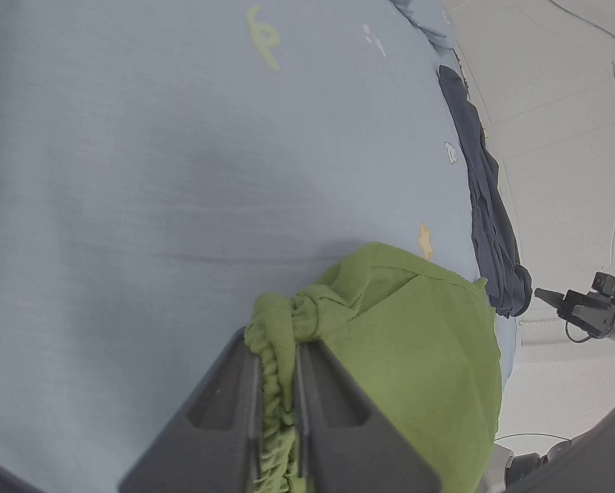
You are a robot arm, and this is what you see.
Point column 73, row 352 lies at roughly 6 centimeters from the camera.
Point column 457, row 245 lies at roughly 34 centimeters from the camera.
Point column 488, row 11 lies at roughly 66 centimeters from the camera.
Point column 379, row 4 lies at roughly 32 centimeters from the camera.
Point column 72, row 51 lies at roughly 6 centimeters from the camera.
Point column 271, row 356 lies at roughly 8 centimeters from the camera.
